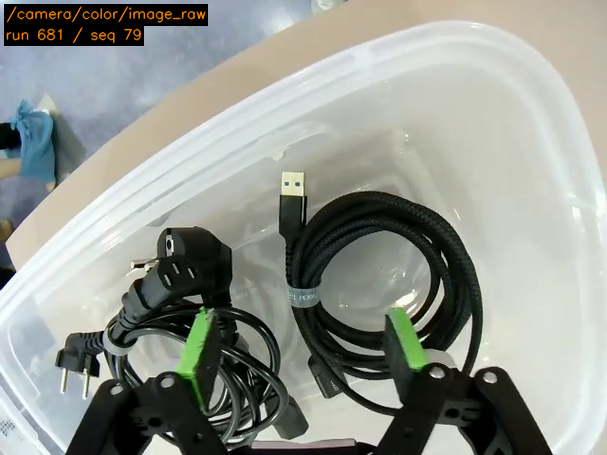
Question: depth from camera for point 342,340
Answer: 20.0 centimeters

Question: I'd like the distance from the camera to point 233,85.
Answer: 18.9 centimeters

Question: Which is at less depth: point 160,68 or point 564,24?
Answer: point 564,24

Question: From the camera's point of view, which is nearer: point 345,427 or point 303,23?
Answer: point 303,23

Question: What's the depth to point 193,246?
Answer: 16.5 centimeters

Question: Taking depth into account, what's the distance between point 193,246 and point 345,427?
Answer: 17.3 centimeters

